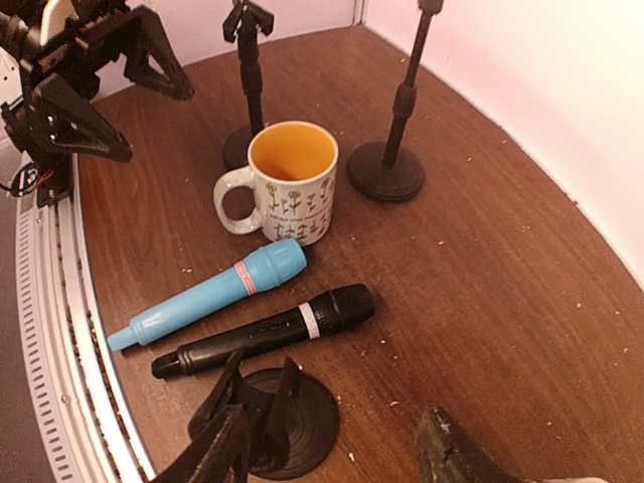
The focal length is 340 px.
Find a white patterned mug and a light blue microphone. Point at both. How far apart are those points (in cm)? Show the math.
White patterned mug: pixel (305, 185), depth ≈ 30.2 cm
Light blue microphone: pixel (272, 266), depth ≈ 34.1 cm
Gap in the image plane ≈ 8.3 cm
Depth gap = 34.1 - 30.2 = 3.9 cm
Total distance = √(gap in the image plane² + depth gap²) = √(8.3² + 3.9²) = 9.2 cm
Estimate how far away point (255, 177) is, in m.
0.311
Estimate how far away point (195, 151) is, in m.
0.477
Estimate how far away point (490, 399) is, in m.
0.315
